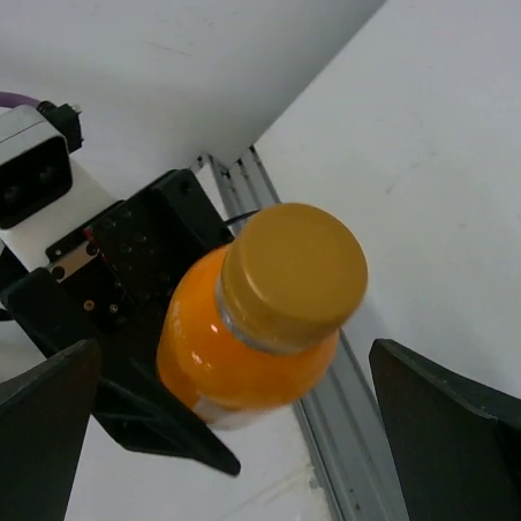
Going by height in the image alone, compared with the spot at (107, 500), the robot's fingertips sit higher.
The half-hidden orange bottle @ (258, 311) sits 33 millimetres from the gripper's fingertips.
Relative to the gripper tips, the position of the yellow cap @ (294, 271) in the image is higher.
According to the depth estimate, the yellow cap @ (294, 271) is 121 millimetres from the camera.
